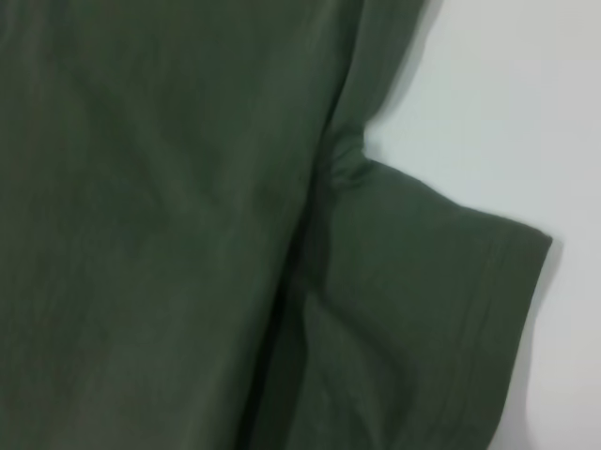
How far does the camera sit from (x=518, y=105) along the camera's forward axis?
250 mm

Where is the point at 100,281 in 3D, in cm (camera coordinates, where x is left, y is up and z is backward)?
(9.1, -2.5, -25.3)

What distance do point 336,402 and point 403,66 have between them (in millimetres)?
156

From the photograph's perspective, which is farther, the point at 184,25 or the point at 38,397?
the point at 184,25

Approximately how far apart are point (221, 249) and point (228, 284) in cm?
1.7

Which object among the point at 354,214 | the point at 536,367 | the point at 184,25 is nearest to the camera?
the point at 536,367

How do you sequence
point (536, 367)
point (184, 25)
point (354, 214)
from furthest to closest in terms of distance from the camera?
point (184, 25)
point (354, 214)
point (536, 367)

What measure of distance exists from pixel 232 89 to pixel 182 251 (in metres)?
0.09

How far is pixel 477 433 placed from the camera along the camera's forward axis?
205 mm

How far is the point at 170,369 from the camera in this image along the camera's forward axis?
22.8cm

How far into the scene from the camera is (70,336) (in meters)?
0.24

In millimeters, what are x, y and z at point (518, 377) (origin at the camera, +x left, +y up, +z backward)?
(-77, -55, -208)

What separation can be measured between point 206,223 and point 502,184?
0.13 meters

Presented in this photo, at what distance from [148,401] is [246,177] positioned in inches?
4.01

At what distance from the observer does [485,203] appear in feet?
0.77

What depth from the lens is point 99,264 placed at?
25.6 centimetres

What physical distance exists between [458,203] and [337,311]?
0.07 meters

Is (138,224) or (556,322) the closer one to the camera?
(556,322)

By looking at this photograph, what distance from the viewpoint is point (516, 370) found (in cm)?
20.9

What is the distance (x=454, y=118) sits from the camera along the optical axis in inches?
9.97

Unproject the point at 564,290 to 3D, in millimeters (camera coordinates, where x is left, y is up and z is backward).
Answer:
(-97, -24, -217)

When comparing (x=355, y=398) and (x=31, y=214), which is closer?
(x=355, y=398)

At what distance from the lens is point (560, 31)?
0.26 meters
